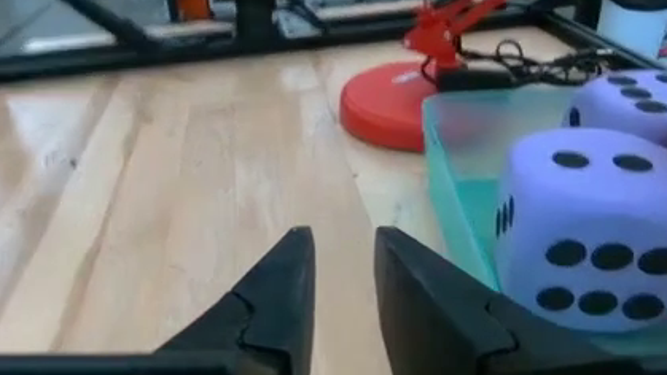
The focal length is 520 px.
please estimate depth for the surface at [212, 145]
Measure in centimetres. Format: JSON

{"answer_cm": 46.0}

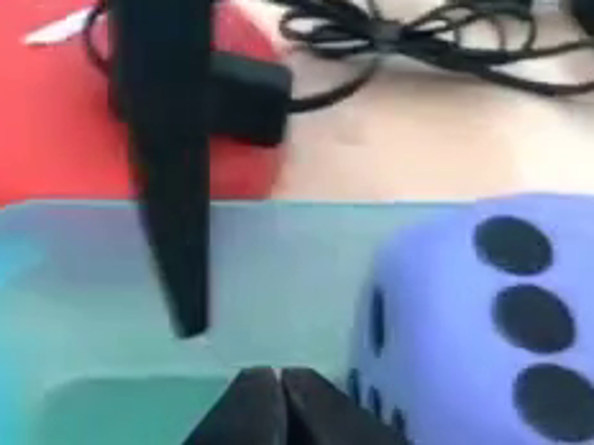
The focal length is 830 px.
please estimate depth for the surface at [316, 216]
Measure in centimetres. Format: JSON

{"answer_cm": 21.3}

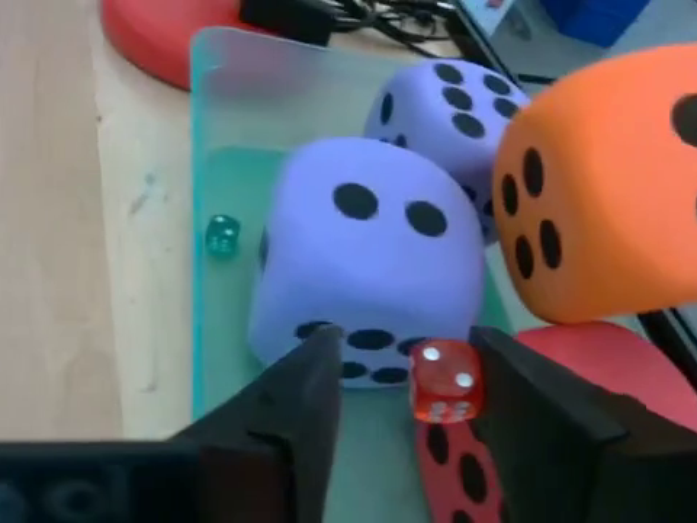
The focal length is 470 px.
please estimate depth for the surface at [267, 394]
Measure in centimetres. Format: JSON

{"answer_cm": 7.2}

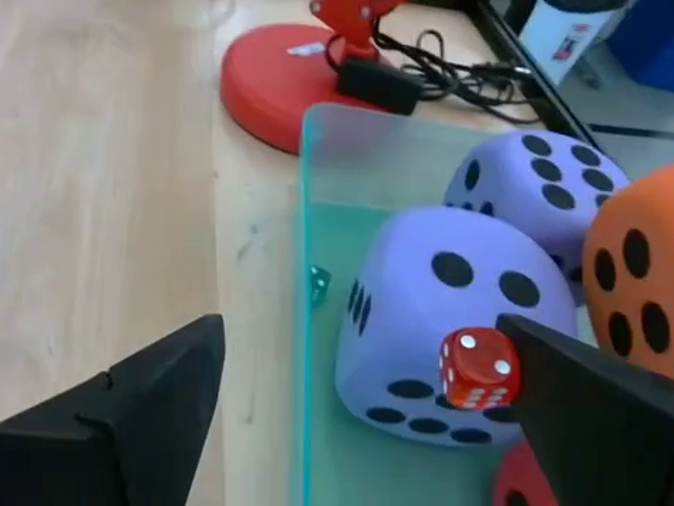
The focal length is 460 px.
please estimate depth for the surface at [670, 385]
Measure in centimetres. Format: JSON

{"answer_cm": 7.2}

